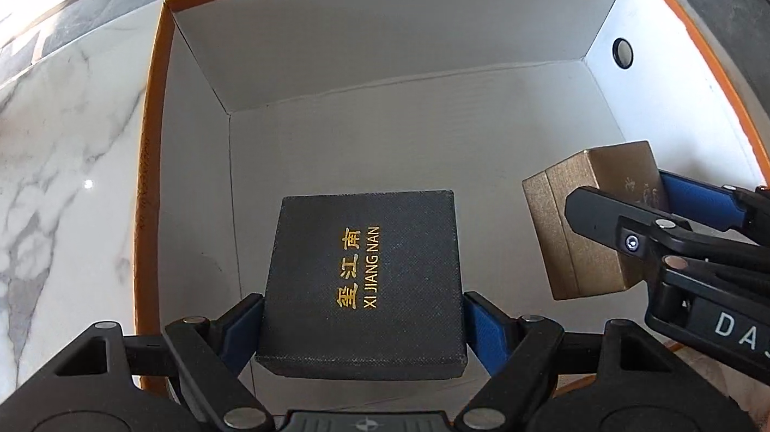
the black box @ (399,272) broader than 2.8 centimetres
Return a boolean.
true
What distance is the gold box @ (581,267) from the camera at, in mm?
Close to 150 millimetres.
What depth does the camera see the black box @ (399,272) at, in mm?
I'd estimate 135 millimetres.
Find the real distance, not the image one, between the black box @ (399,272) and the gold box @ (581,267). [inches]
Somewhere around 3.1 inches.
